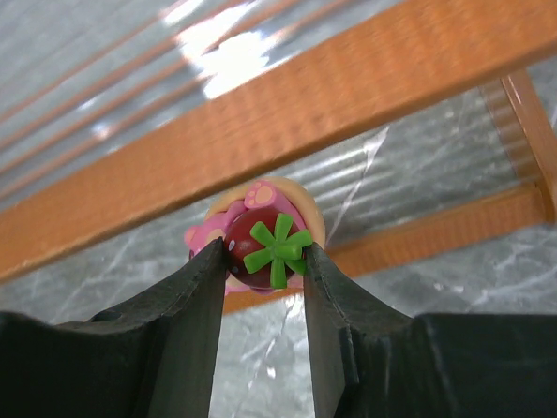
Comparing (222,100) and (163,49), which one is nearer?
(222,100)

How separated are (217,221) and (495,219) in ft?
0.451

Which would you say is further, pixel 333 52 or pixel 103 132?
pixel 103 132

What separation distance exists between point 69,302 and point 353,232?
9.86 inches

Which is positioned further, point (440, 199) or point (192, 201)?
point (440, 199)

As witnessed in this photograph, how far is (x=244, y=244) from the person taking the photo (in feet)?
0.432

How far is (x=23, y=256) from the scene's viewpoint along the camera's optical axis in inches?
4.20

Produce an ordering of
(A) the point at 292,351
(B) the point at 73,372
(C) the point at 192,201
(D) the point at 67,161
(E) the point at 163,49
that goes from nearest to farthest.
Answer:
(B) the point at 73,372
(C) the point at 192,201
(A) the point at 292,351
(E) the point at 163,49
(D) the point at 67,161

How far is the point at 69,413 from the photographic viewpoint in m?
0.045

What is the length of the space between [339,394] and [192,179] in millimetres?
55

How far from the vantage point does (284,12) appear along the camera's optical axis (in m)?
0.248

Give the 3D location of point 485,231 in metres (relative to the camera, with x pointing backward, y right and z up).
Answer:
(-0.186, 0.105, -0.012)

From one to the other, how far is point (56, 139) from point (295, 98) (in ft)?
1.048

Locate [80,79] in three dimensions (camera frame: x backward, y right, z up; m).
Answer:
(-0.315, -0.172, 0.113)

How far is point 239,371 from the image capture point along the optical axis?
0.839 feet

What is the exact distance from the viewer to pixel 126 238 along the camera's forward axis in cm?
29.3

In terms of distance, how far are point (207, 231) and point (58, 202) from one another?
0.064m

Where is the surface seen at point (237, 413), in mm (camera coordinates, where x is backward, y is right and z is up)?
(-255, -28, -142)

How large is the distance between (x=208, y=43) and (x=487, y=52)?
0.791 feet

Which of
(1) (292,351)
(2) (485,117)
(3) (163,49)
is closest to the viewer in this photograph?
(2) (485,117)

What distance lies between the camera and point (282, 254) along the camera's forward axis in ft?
0.420

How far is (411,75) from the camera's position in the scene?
0.229 ft

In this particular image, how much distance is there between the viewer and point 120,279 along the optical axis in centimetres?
29.5
